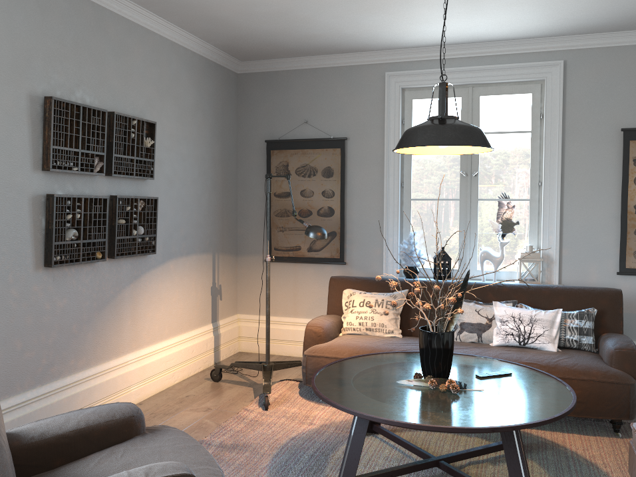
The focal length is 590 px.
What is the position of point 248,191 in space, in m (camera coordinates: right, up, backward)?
(-0.66, 0.45, -5.61)

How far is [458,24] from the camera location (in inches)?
171

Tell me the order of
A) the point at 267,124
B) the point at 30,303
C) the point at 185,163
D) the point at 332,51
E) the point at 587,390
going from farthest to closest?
the point at 267,124 → the point at 332,51 → the point at 185,163 → the point at 587,390 → the point at 30,303

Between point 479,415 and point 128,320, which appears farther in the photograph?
point 128,320

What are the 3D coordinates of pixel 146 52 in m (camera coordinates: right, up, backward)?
(-1.23, 1.33, -4.21)

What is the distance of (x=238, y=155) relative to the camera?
5624mm

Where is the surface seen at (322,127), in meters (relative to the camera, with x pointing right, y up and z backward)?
(0.04, 1.01, -5.35)

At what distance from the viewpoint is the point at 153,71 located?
4301 mm

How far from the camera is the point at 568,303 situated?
418 cm

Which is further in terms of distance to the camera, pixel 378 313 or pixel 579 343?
pixel 378 313

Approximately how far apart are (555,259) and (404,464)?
251cm

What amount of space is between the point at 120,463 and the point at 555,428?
270cm

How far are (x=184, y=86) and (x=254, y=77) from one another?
1.00 m

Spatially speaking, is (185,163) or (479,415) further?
(185,163)

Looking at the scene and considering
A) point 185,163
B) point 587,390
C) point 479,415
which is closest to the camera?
point 479,415

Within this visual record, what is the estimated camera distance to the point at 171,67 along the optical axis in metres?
4.52

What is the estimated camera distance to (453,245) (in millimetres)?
5067

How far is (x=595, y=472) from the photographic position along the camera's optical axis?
3069 mm

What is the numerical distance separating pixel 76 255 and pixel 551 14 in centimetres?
355

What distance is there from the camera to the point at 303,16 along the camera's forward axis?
165 inches

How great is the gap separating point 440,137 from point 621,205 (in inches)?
101

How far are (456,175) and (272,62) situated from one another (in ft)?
6.46

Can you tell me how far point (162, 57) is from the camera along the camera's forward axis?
14.5 feet
